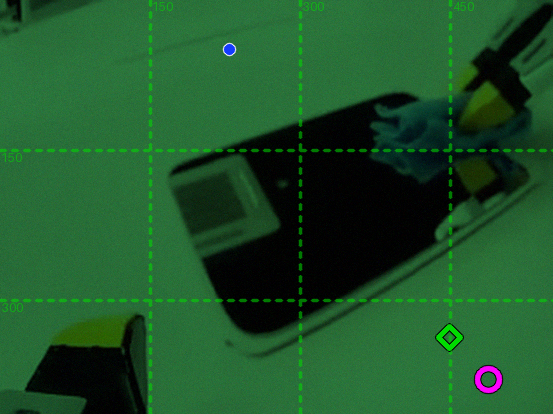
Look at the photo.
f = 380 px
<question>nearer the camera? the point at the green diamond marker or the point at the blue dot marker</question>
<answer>point at the green diamond marker</answer>
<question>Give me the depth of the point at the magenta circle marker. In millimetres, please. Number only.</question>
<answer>150</answer>
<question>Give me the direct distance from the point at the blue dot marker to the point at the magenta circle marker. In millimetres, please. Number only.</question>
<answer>455</answer>
